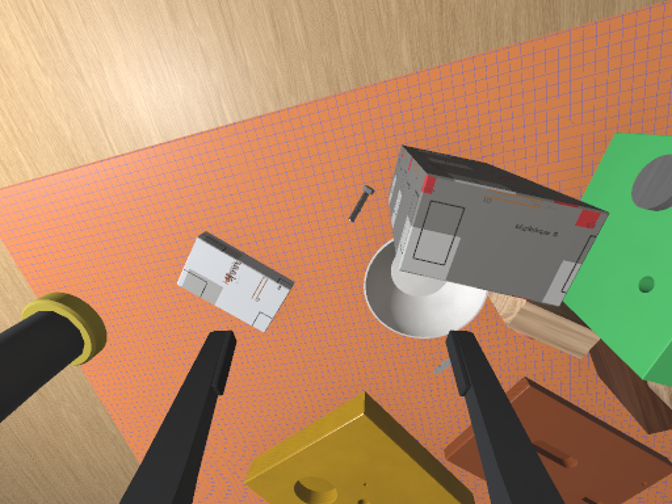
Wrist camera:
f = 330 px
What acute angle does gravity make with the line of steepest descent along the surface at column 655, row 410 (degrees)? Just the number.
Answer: 90
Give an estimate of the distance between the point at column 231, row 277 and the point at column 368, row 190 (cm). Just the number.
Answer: 15.5
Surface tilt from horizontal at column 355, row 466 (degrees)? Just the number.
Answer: 0
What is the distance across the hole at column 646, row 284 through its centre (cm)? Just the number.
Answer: 1.0
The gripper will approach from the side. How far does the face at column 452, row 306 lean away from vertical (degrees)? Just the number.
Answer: 38
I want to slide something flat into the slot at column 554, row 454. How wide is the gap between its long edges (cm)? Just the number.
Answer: 1.6
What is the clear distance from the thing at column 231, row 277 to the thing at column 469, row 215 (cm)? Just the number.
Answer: 12.7
